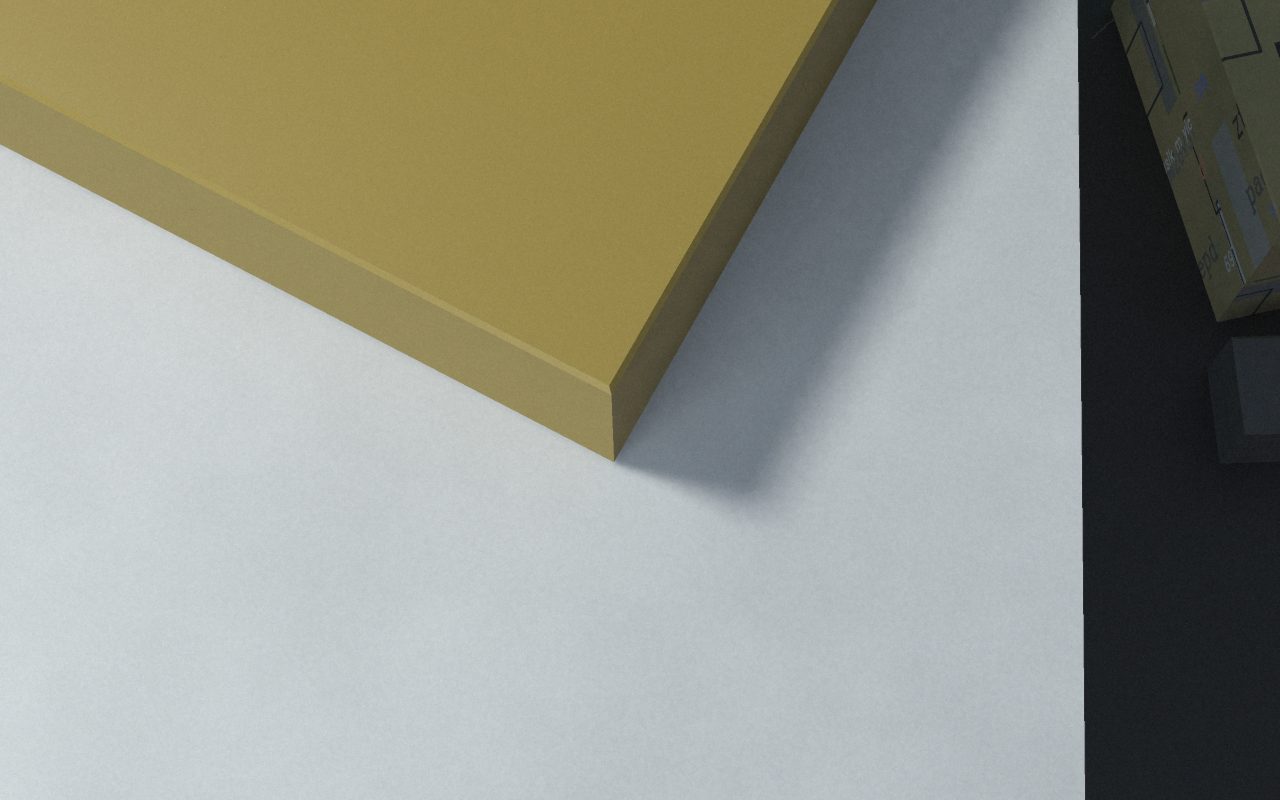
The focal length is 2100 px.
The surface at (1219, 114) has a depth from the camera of 70.1 cm.
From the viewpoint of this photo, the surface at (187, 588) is 31.1 cm away.
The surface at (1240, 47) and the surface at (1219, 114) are 2.4 cm apart.
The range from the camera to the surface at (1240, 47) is 69.0 cm.
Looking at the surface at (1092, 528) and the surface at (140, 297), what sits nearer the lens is the surface at (140, 297).
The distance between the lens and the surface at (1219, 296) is 73.8 cm.
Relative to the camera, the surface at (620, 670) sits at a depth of 30.7 cm.
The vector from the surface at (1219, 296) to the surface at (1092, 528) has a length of 9.5 cm.
